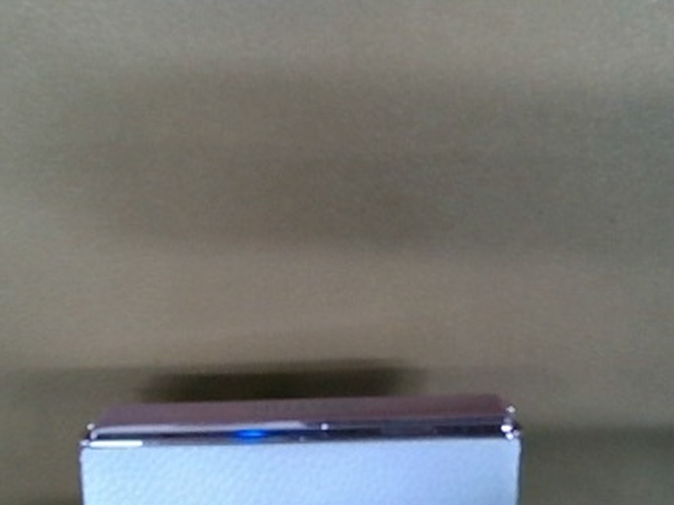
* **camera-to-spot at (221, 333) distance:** 6.2 in.
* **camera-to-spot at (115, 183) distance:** 5.8 in.
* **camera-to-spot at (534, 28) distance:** 5.8 in.
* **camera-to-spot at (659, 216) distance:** 6.3 in.
